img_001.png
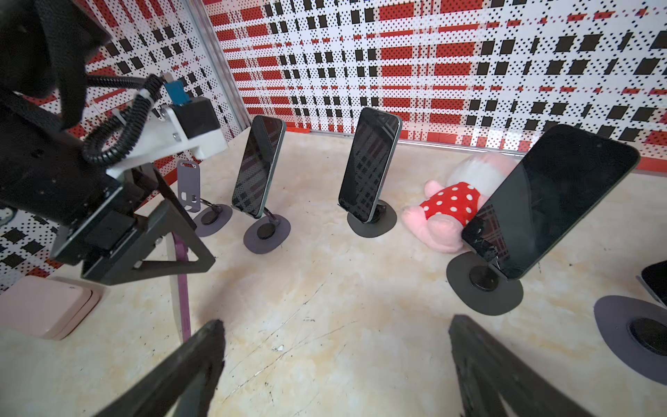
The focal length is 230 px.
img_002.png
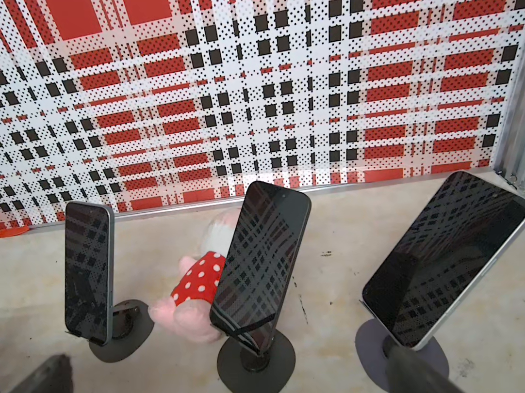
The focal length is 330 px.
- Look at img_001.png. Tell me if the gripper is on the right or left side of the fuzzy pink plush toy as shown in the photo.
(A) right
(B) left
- (B) left
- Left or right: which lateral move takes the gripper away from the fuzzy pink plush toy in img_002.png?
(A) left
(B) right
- (B) right
